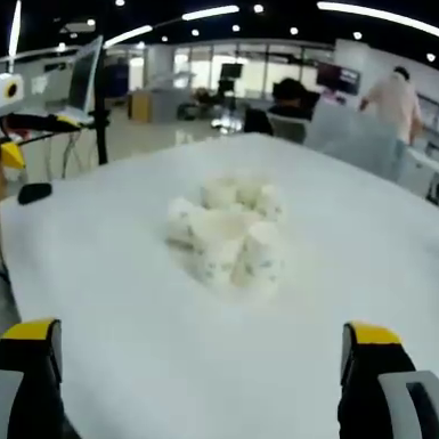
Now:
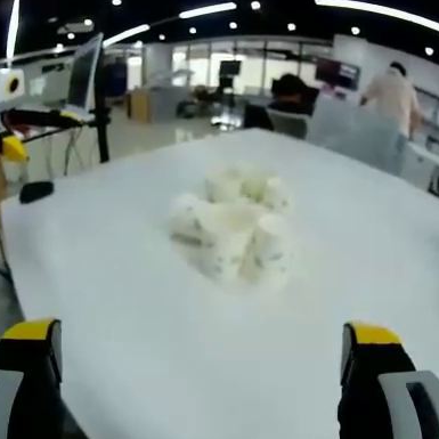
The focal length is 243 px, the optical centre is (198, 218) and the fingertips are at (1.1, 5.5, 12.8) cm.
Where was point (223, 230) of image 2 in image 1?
[215, 237]
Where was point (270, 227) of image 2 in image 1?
[261, 236]
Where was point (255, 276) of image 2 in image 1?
[246, 283]
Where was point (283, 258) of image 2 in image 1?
[273, 266]
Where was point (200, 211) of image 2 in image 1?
[193, 217]
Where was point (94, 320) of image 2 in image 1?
[89, 322]
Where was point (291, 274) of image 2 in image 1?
[282, 282]
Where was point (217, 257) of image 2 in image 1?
[208, 263]
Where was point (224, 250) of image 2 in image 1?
[215, 257]
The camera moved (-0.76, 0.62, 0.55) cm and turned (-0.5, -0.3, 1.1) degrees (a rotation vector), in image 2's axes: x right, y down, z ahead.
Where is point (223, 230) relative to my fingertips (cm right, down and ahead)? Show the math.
In image 1: (215, 237)
Lens distortion: small
With the camera's turn undone = (215, 237) rotated by (0.5, 0.3, -1.1) degrees = (217, 235)
Shift in x = 217 - 223 = -6 px, too small to triangulate
Depth by eye: about 28.8 cm
Right of the camera = (x - centre x) * depth / focal length = (223 - 198) * 28.8 / 243 = 3.0 cm
Down from the camera = (y - centre y) * depth / focal length = (230 - 218) * 28.8 / 243 = 1.4 cm
From the fingertips = (right, down, depth) - fingertips = (3.0, 1.4, 28.8) - (1.1, 5.5, 12.8) = (1.9, -4.1, 16.0) cm
Between the fingers? no
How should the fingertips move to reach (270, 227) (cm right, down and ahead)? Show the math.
In image 1: (261, 236)
Lens distortion: small
With the camera's turn undone = (261, 236) rotated by (0.5, 0.3, -1.1) degrees = (263, 233)
Shift in x = 263 - 270 = -7 px, too small to triangulate
Depth by eye: about 28.5 cm
Right of the camera: about 8.7 cm
Down from the camera: about 1.1 cm
From the fingertips = (right, down, depth) - fingertips = (8.7, 1.1, 28.5) - (1.1, 5.5, 12.8) = (7.6, -4.4, 15.7) cm
Between the fingers? no
